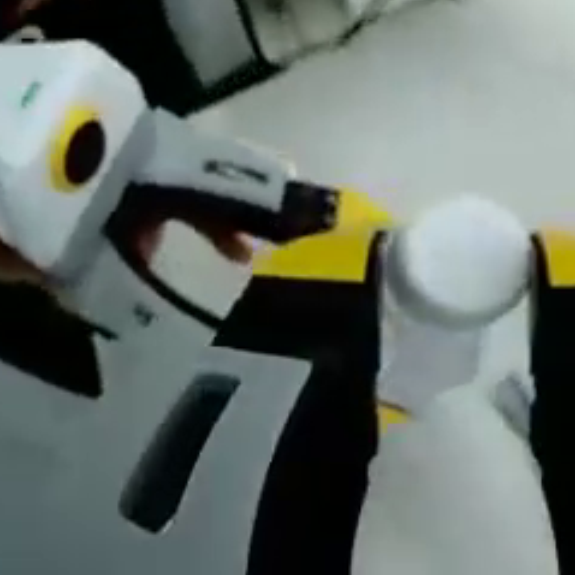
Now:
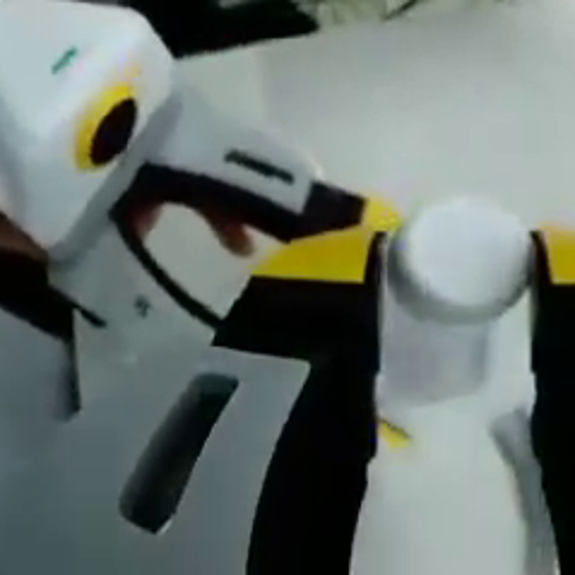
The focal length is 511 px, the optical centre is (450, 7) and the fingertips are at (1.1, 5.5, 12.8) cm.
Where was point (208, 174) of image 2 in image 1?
[191, 186]
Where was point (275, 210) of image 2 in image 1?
[257, 211]
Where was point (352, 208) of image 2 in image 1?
[326, 199]
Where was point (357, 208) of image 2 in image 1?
[331, 198]
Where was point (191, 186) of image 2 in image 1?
[178, 200]
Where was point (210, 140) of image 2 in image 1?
[187, 155]
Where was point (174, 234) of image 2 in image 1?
[179, 252]
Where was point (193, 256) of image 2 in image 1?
[199, 270]
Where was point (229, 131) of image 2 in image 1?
[203, 143]
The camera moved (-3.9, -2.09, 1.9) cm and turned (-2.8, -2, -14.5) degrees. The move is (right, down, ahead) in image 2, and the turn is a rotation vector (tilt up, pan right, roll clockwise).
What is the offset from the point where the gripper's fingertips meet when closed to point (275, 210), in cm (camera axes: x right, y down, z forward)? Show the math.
Match in image 1: (257, 211)
Lens distortion: large, but it mostly cancels out here
Without the rotation = (257, 211) rotated by (2.8, 2, 14.5) degrees = (239, 130)
Parallax in y = 130 - 210 = -80 px
Pixels from centre = 130 - 7 = 123 px
Depth = (focal length · move down - pixels from centre · move ahead) / parallax = (511 · (-2.09) - 123 · 1.9) / (-80) = (-1067.99 - 233.7) / (-80) = -1301.69 / (-80) = 16.3 cm
Right of the camera ≈ -6.2 cm
Down from the camera ≈ 7.2 cm
From the fingertips = (right, down, depth) - fingertips = (-6.2, 7.2, 16.3) - (1.1, 5.5, 12.8) = (-7.3, 1.7, 3.5) cm
Between the fingers? no
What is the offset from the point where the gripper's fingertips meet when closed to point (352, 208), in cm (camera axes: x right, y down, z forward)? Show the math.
Match in image 1: (326, 199)
Lens distortion: too large to triangulate
Depth by eye ≈ 17.4 cm
Right of the camera ≈ -3.6 cm
Down from the camera ≈ 7.3 cm
From the fingertips = (right, down, depth) - fingertips = (-3.6, 7.3, 17.4) - (1.1, 5.5, 12.8) = (-4.7, 1.8, 4.6) cm
Between the fingers? no
